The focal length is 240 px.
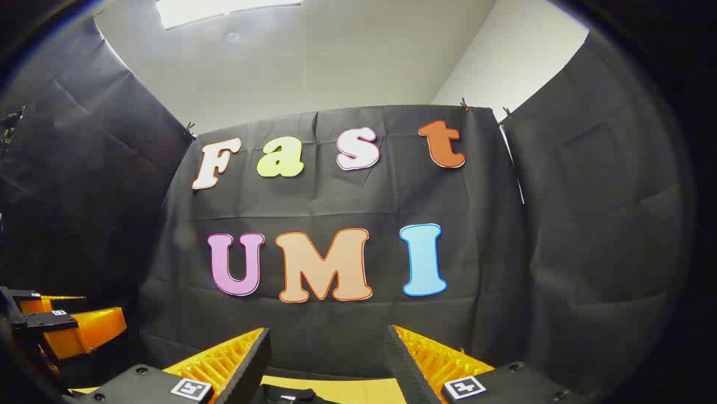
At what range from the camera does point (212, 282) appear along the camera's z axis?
2.872 feet

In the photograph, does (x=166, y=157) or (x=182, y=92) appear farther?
(x=182, y=92)

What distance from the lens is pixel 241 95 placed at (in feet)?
6.869

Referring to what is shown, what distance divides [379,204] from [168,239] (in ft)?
3.597

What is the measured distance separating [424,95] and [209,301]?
9.421 feet

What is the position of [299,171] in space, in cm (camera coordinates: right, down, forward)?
(-26.4, -16.4, 109.4)

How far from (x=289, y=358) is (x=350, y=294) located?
39.2 centimetres

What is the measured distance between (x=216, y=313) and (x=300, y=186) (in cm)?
74.9

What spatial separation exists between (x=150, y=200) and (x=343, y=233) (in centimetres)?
102.8

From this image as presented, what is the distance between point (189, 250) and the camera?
0.953 metres

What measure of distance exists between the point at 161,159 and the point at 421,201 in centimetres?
134.6

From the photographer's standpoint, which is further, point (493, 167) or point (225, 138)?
point (225, 138)

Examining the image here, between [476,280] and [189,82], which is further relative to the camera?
[189,82]

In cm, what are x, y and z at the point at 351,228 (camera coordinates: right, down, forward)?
(-2.6, 11.6, 95.0)

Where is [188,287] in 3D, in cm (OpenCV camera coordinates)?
(-78.8, 42.9, 86.5)

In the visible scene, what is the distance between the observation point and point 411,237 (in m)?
0.913

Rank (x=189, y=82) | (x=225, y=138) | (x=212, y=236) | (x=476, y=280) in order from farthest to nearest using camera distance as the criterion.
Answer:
1. (x=189, y=82)
2. (x=225, y=138)
3. (x=212, y=236)
4. (x=476, y=280)

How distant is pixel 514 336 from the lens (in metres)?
0.695

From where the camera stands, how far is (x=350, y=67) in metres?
2.061

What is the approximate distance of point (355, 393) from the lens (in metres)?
0.548

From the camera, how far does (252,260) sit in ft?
3.008

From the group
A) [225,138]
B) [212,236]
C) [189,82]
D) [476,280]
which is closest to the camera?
[476,280]

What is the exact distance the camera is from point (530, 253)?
0.856 metres
